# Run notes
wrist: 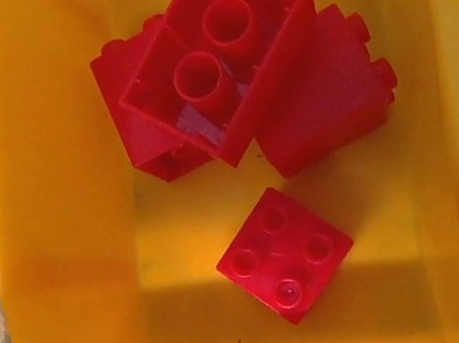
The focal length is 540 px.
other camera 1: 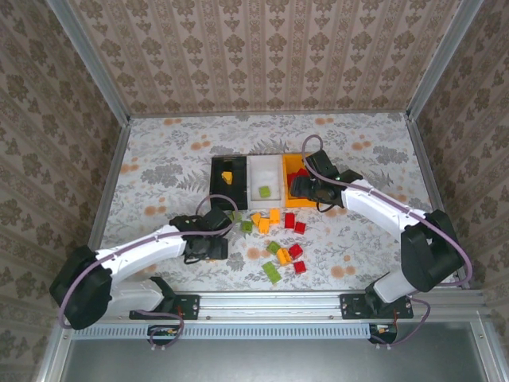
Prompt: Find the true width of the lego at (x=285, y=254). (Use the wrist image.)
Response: I'd estimate 3.1 cm.

